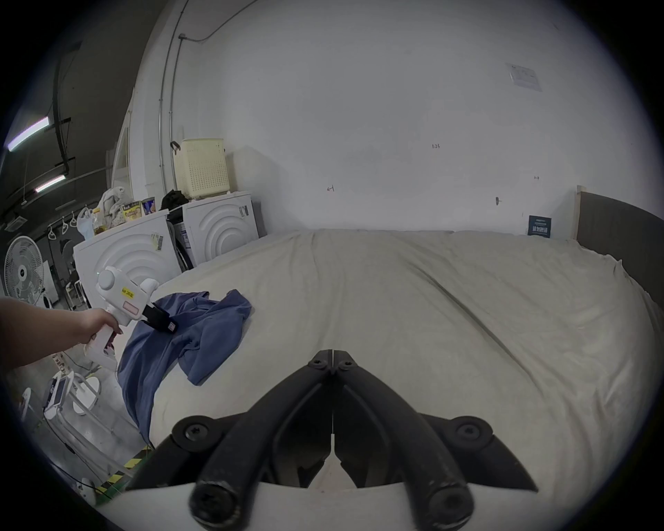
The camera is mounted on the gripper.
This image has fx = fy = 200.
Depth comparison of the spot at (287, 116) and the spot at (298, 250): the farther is the spot at (287, 116).
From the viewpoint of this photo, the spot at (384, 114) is 848 millimeters away.
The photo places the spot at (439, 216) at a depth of 949 millimeters.
